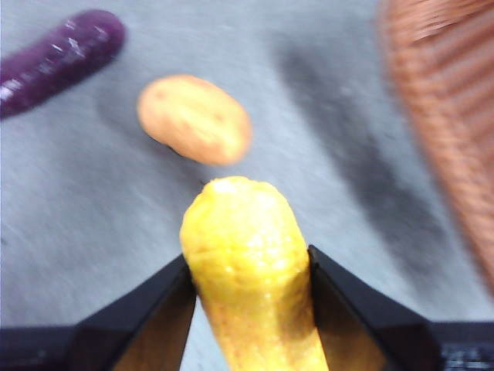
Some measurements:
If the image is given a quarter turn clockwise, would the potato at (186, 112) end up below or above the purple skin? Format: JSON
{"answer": "below"}
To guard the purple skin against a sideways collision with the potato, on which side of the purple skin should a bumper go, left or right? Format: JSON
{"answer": "right"}
